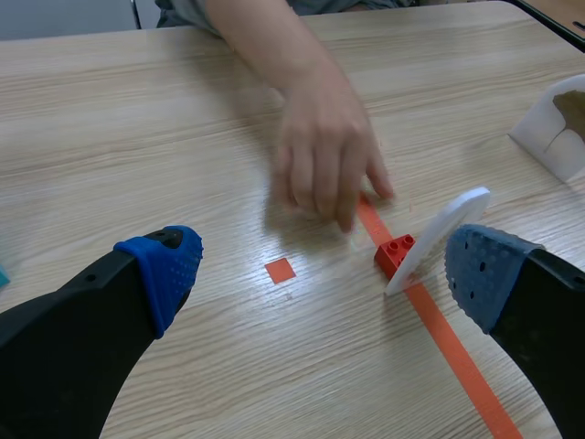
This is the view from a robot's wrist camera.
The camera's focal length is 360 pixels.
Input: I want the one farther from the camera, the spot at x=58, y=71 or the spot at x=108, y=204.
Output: It's the spot at x=58, y=71.
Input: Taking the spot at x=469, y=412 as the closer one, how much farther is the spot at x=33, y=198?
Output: The spot at x=33, y=198 sits 5.3 centimetres further back.
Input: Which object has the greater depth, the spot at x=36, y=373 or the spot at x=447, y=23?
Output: The spot at x=447, y=23 is more distant.
